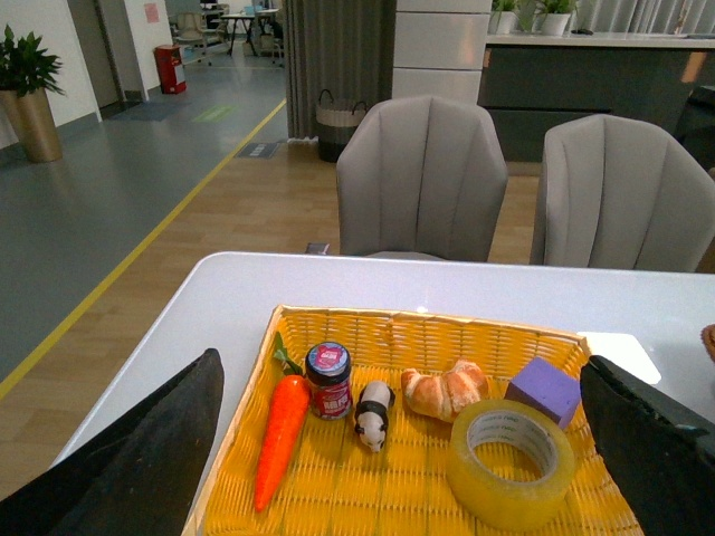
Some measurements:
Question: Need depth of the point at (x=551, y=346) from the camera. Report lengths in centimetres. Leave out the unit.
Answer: 53.9

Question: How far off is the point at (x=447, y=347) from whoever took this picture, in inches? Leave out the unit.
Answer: 21.5

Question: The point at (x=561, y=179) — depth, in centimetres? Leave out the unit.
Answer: 100.2

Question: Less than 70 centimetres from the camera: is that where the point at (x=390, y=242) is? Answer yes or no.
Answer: no

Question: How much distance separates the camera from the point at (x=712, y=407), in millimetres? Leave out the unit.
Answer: 520

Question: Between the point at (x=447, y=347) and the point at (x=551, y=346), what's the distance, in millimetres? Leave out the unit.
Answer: 125

